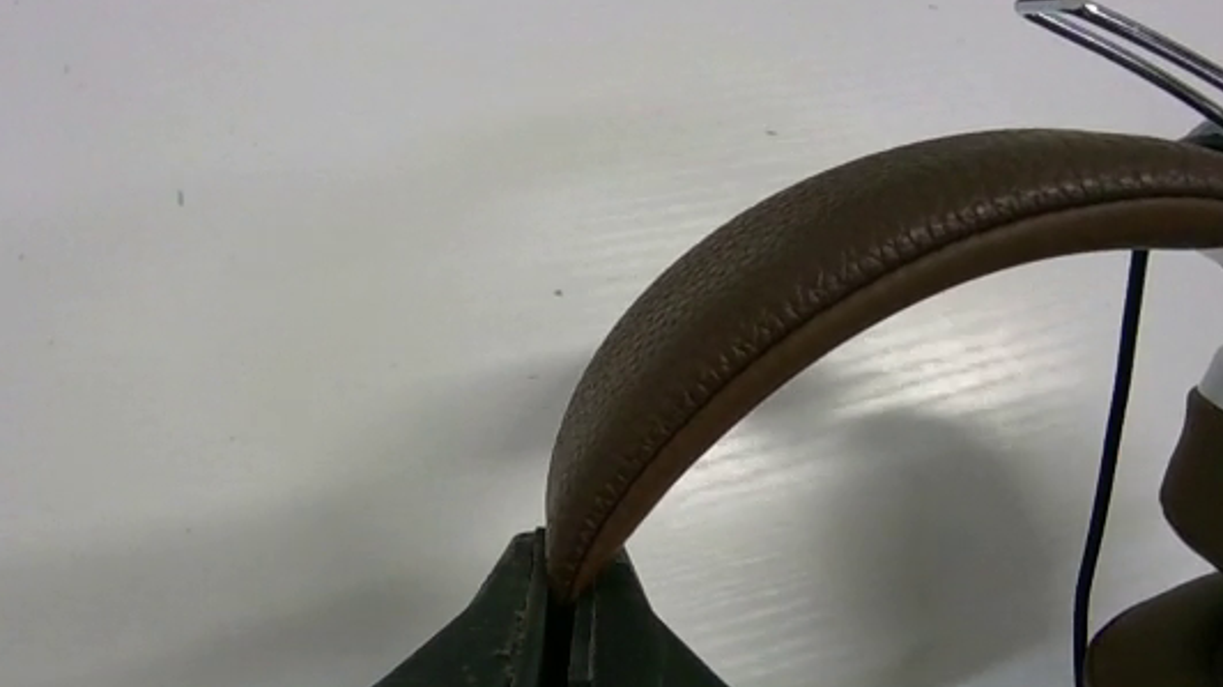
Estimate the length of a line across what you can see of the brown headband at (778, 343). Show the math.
True size: about 8.3 cm
Edges: (552, 457), (1178, 142)
Size in pixels = sqrt((1178 - 552)^2 + (457 - 142)^2) = 701 px
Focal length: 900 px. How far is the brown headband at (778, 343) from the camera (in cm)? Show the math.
Depth = focal length * true size / size in pixels = 900 * 8.3 / 701 = 10.7 cm
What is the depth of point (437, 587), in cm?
22.2
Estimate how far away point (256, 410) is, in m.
0.22
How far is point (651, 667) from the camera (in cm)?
9.0
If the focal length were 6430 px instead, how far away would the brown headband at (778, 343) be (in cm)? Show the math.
Depth = focal length * true size / size in pixels = 6430 * 8.3 / 701 = 76.1 cm
